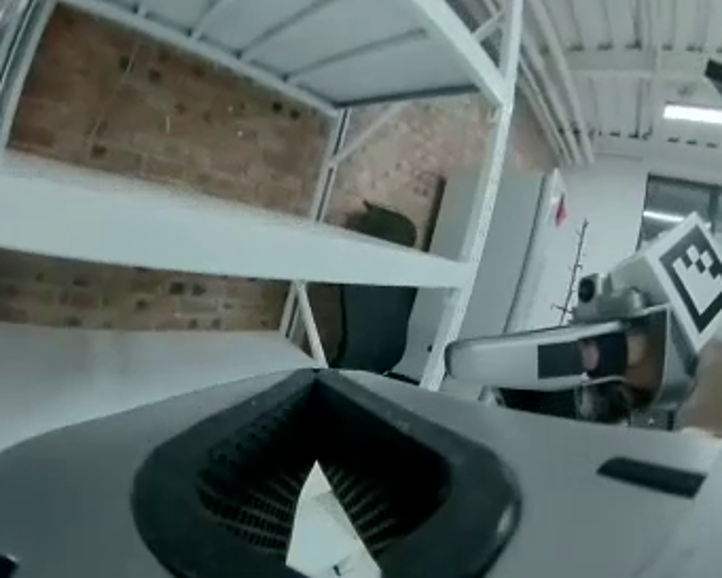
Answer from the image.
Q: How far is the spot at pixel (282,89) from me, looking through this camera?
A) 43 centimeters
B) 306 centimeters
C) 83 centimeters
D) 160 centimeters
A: C) 83 centimeters
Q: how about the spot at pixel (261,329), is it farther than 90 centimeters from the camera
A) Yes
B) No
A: A) Yes
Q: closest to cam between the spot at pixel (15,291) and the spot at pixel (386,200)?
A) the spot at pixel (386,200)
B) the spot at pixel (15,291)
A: B) the spot at pixel (15,291)
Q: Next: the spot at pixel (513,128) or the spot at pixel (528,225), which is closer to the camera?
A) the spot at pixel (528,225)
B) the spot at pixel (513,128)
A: A) the spot at pixel (528,225)
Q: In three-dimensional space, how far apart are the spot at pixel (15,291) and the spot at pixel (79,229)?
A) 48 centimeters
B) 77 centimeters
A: B) 77 centimeters
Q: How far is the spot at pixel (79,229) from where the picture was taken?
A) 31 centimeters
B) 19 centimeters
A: B) 19 centimeters
